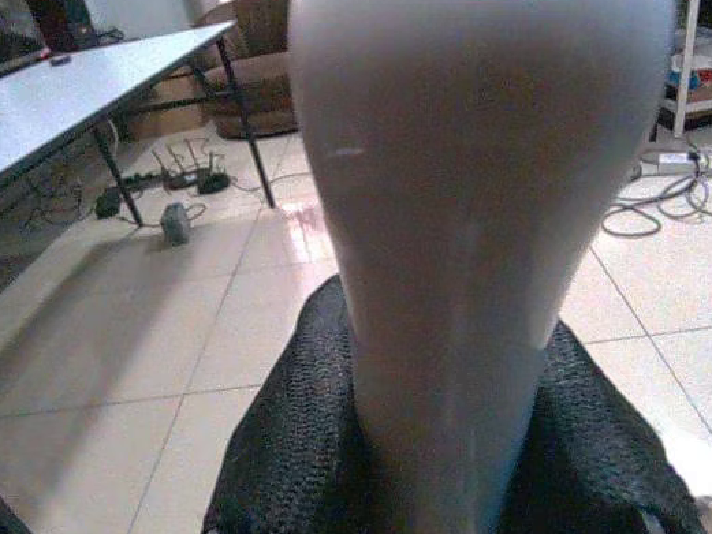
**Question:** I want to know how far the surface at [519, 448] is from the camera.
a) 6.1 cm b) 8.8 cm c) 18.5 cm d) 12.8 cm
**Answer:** a

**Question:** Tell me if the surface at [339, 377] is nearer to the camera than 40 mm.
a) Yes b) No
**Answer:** b

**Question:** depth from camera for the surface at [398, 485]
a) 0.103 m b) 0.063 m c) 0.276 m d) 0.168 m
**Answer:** b

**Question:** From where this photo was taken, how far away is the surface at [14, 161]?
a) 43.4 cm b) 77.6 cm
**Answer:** b

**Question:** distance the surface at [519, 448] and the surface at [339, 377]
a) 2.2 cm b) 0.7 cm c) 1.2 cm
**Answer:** a

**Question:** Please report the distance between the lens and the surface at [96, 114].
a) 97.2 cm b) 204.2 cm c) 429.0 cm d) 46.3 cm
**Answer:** a

